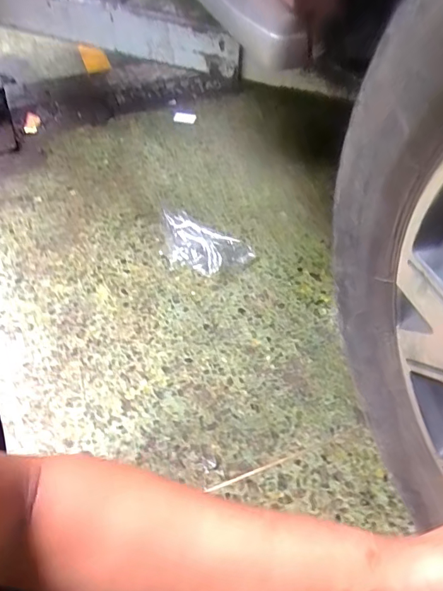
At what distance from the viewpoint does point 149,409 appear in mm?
789

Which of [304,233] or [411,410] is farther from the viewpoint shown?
[304,233]

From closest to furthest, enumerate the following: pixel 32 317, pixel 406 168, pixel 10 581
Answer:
pixel 10 581
pixel 406 168
pixel 32 317

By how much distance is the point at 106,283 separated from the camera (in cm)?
95.4

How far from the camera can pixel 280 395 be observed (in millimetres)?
810

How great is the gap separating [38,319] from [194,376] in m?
0.331

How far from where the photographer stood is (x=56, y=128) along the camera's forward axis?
125.9 centimetres

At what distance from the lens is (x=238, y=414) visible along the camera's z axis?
0.781 m

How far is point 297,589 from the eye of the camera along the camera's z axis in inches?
10.63

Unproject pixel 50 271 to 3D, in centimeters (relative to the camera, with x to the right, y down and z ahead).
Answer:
(-36.4, -5.1, 96.5)

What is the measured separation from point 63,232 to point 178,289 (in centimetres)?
31.4

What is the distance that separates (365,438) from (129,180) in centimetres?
84.7

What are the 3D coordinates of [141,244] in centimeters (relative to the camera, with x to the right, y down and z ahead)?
(-17.9, -11.5, 101.8)

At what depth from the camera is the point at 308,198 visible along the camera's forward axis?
1130 mm

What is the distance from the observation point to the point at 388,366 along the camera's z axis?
0.517m

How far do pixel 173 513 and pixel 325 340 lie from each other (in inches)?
24.92

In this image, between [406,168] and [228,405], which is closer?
[406,168]

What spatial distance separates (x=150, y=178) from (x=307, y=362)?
25.36 inches

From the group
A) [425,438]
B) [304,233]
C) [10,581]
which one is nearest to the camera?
[10,581]

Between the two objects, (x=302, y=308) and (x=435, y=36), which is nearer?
(x=435, y=36)

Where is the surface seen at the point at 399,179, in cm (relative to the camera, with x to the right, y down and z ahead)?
(15.9, -10.4, 40.5)

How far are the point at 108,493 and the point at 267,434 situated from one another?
1.610 ft

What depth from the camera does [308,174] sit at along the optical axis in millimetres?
1168
